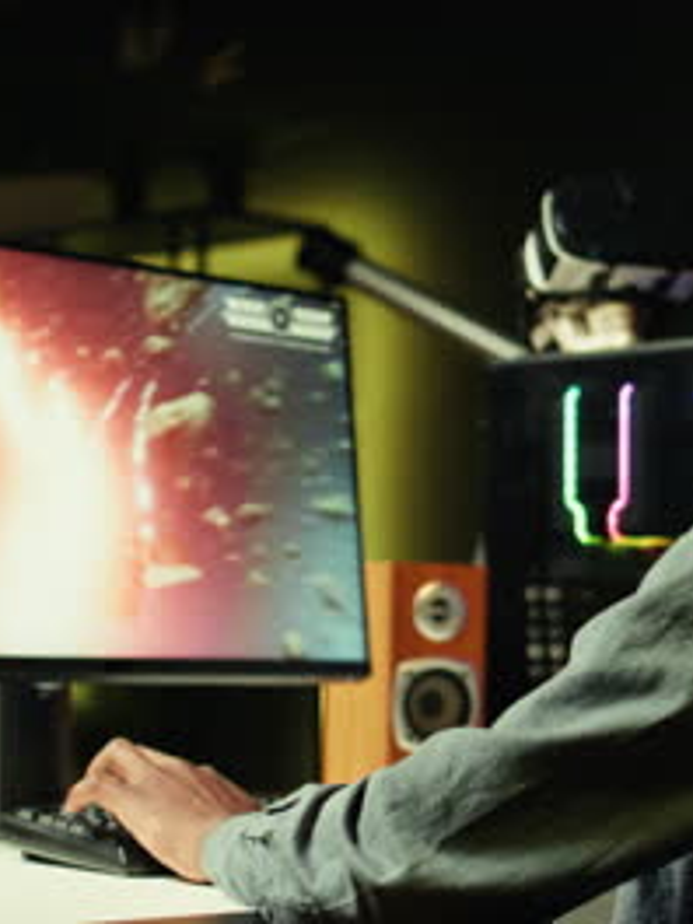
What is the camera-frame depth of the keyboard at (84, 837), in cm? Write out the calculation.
Edge pixels: (0, 838), (163, 866)
True size across the line of sight ≈ 11.7 cm
Apparent size = √((163 - 0)² + (866 - 838)²) = 165 px
Focal length ≈ 2020 px
Depth = focal length × true size / apparent size = 2020 × 11.7 / 165 = 143.2 cm
